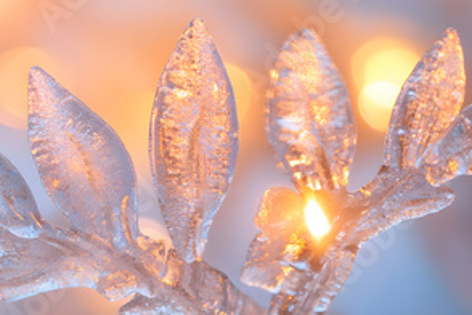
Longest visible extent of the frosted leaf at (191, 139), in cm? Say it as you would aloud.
three centimetres
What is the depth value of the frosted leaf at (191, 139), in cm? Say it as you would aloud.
thirteen centimetres
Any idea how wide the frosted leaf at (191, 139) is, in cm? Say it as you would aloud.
one centimetre
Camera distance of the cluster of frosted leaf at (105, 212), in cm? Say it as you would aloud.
thirteen centimetres
